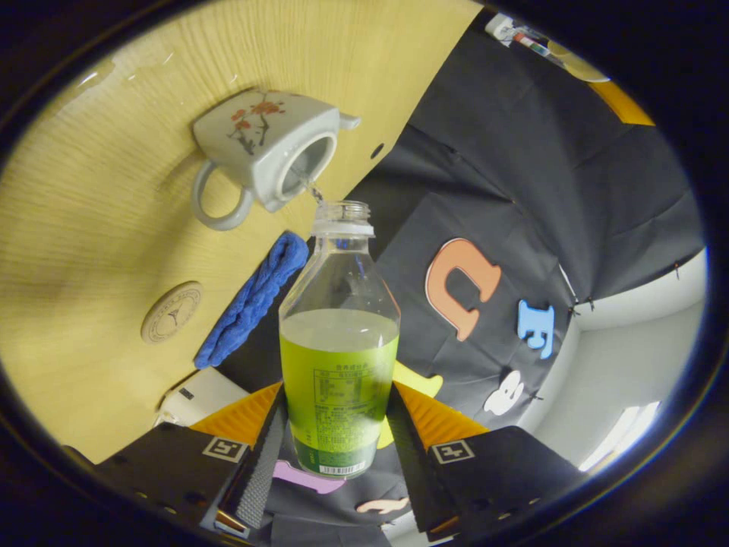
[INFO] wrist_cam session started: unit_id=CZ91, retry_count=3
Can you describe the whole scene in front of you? My gripper is holding a clear plastic bottle with a green label, its open mouth close to a white pot with a handle and a painted flower design. A light wooden surface with a blue cloth and a round coaster is on one side, and a dark backdrop with colourful letter shapes is on the other. The view is rounded, with dark corners.
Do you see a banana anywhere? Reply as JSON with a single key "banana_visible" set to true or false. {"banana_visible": false}
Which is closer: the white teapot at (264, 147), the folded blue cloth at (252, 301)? the white teapot
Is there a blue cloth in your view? Yes, there is a blue cloth beside the wooden surface.
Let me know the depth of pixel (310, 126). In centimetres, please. approx. 9.9 cm
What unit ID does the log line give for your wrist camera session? CZ91
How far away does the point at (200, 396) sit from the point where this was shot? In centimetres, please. approx. 36.0 cm
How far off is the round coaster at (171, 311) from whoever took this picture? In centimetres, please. approx. 21.6 cm
